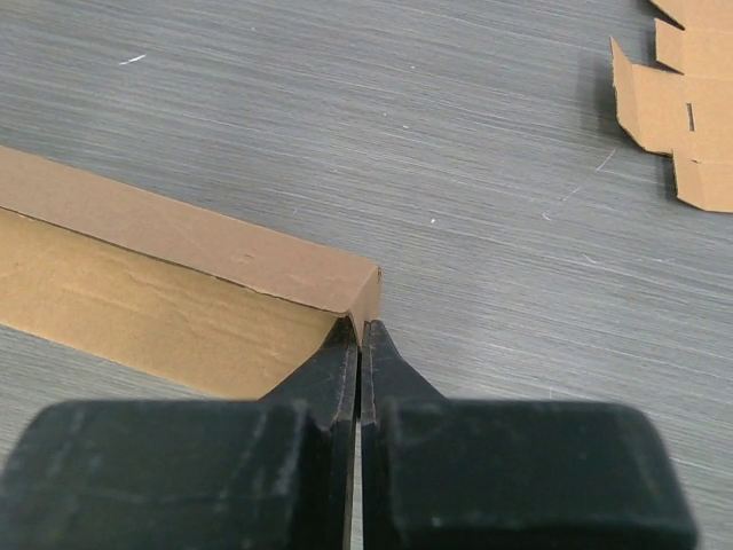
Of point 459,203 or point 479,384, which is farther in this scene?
point 459,203

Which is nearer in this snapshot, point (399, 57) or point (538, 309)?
point (538, 309)

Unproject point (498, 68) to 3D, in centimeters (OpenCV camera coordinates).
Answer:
(12.0, -19.1, 41.2)

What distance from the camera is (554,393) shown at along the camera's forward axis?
332 millimetres

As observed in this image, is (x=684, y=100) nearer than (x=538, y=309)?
No

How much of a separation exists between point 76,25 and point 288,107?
0.22 metres

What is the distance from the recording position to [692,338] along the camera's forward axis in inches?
13.68

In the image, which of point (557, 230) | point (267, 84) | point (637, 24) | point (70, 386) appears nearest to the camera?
point (70, 386)

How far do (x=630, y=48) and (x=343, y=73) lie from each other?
276 mm

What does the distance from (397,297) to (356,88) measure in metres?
0.19

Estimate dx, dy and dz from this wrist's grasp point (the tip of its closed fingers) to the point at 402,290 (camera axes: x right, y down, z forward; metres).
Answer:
(0.029, -0.006, 0.201)

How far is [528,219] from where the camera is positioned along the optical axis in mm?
370

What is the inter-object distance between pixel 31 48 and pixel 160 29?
11.5 cm

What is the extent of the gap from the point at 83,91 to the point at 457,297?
37.0cm

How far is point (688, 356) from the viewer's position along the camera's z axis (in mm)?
343

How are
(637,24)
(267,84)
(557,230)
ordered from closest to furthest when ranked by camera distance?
(557,230), (267,84), (637,24)

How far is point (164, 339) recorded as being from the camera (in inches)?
6.03

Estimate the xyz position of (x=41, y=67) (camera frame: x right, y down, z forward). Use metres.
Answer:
(-0.292, -0.185, 0.397)

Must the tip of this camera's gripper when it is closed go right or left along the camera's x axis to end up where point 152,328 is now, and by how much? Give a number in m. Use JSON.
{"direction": "left", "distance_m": 0.071}

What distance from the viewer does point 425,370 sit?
33.4 cm

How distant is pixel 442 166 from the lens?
381 mm

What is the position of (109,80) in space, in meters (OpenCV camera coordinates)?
(-0.231, -0.173, 0.395)

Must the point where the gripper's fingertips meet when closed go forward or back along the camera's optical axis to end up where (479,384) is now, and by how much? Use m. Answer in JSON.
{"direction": "forward", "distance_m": 0.183}

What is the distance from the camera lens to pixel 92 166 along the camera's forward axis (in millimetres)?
372

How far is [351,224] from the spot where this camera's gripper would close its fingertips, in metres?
0.22

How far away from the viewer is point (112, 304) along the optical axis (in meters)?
0.15

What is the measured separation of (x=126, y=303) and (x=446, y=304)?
0.795 ft
